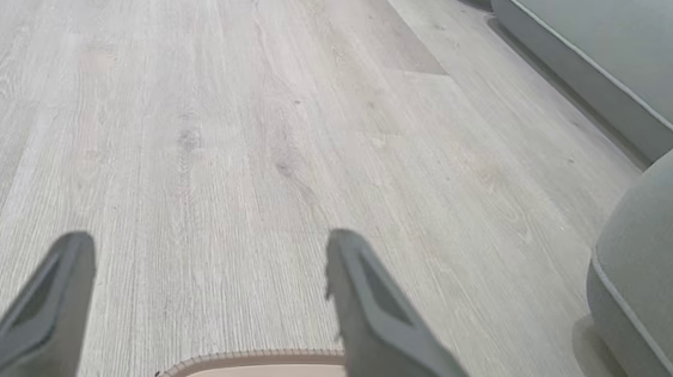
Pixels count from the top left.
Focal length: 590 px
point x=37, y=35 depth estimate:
1.2 metres.
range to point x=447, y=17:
1.9 metres.
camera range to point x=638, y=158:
1.4 metres.
